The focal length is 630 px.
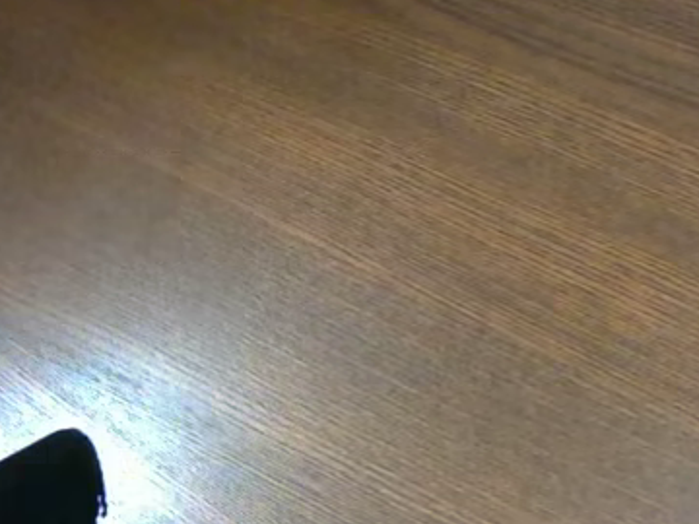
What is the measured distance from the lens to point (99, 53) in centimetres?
30.7

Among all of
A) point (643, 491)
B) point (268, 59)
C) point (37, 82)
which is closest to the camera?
point (643, 491)

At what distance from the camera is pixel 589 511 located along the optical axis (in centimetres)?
22.0

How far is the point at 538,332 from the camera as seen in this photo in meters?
0.231

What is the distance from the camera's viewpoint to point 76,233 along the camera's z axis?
0.988 ft

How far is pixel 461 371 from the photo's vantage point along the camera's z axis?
0.240m

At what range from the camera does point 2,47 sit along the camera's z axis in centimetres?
32.5

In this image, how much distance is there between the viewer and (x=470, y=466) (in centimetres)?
23.6

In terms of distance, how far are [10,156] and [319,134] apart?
155 mm

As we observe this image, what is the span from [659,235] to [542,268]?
1.75 inches

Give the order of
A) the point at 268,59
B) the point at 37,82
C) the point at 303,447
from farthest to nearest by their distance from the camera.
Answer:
the point at 37,82 > the point at 268,59 > the point at 303,447

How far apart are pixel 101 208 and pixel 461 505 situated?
7.91 inches

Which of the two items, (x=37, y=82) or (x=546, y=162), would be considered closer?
(x=546, y=162)

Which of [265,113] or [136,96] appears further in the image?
[136,96]

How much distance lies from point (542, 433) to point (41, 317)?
0.225 meters

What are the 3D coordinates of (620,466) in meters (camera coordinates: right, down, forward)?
(0.097, 0.074, 0.218)

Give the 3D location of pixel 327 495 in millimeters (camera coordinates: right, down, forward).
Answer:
(-8, 91, 253)

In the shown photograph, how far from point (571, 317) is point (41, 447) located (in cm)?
18.5

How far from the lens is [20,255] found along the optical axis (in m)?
0.310

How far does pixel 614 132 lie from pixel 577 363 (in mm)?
89

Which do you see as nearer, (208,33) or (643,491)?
(643,491)

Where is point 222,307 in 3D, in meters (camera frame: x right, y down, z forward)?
(-0.052, 0.019, 0.274)

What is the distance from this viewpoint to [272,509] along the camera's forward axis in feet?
0.851
